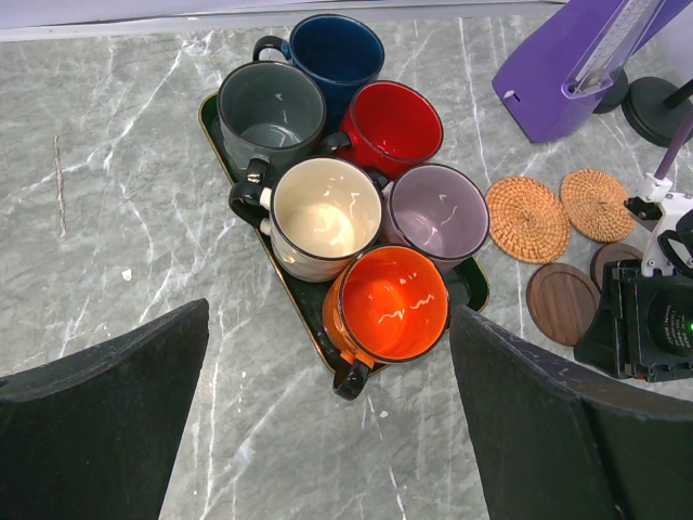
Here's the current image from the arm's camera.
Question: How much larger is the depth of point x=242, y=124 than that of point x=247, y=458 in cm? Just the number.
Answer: 6.2

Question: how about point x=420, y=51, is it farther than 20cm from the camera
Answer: Yes

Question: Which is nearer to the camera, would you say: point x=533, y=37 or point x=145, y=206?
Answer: point x=145, y=206

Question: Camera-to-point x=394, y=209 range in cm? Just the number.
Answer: 38.5

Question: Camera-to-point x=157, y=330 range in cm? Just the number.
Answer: 11.3

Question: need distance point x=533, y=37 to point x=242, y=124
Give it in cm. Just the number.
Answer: 33.9

